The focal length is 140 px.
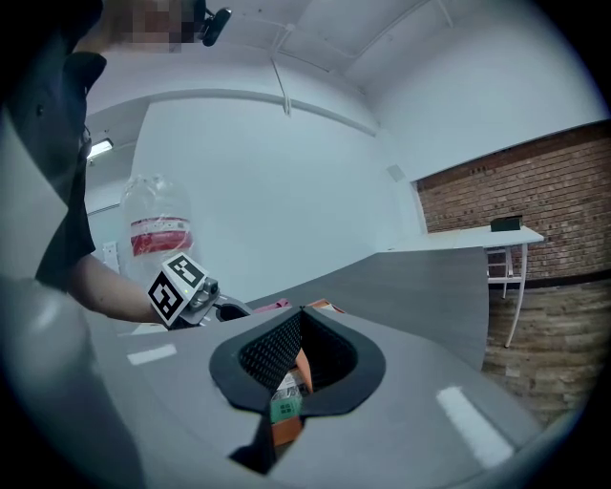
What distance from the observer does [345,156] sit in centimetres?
107.8

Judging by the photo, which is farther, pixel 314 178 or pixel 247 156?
pixel 314 178

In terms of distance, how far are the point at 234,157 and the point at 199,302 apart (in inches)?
30.83

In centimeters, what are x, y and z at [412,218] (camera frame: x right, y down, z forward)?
(112.5, -20.2, 132.6)

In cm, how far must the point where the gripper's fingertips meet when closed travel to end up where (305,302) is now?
48.8

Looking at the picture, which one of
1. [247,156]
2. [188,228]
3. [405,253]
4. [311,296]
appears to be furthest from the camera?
[405,253]

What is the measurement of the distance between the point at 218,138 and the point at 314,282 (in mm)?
984

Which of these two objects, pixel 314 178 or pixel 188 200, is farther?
pixel 314 178

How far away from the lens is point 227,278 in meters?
0.626

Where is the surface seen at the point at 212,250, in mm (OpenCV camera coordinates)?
(-442, 63, 606)

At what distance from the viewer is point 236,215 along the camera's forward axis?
673mm

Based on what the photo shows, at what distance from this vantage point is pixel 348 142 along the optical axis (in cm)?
113.2

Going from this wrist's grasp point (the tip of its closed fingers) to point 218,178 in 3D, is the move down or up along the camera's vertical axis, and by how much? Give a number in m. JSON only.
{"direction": "up", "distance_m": 0.356}

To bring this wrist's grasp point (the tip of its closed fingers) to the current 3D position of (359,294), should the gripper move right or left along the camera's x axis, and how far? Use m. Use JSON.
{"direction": "right", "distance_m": 0.205}

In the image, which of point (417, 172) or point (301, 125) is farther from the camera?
point (417, 172)

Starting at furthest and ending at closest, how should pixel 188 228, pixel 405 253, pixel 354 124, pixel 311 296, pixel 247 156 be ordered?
pixel 354 124, pixel 405 253, pixel 247 156, pixel 311 296, pixel 188 228

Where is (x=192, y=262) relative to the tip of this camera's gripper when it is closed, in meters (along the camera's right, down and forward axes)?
(-0.187, -0.011, 0.100)

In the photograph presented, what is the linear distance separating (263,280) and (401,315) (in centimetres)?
61.1

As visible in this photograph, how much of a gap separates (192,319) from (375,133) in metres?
2.019

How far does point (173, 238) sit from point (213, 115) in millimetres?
842

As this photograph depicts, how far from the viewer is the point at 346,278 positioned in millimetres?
721

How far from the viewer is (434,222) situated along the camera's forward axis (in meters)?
1.281

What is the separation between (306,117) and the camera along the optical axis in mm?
953

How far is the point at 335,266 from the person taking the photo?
0.915 m

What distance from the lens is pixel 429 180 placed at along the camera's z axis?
1242mm

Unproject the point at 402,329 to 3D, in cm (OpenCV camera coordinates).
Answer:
(21.9, 21.2, 26.1)

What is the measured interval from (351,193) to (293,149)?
0.529 meters
